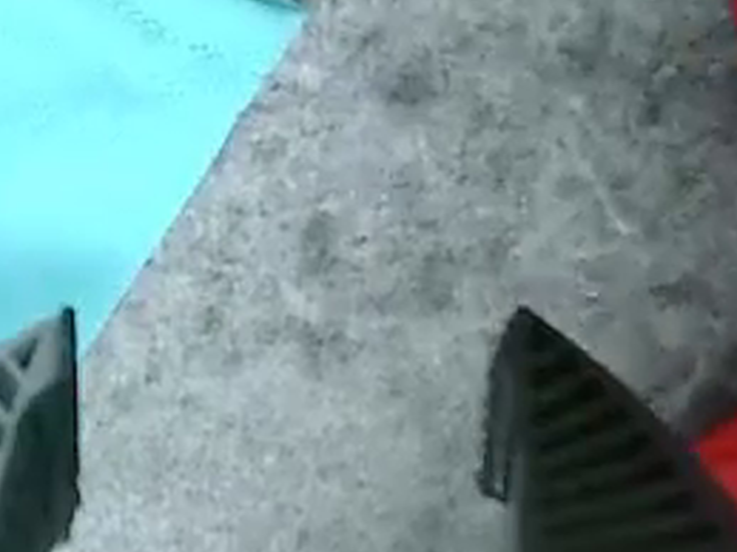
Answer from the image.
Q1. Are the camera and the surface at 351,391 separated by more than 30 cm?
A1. no

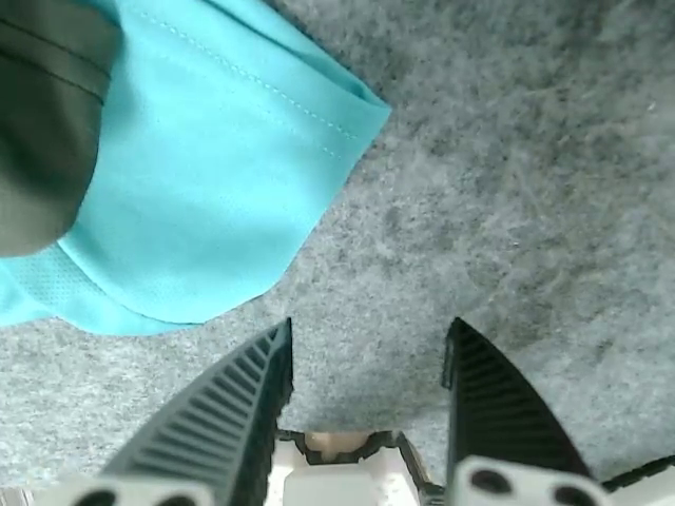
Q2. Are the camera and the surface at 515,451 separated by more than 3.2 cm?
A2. yes

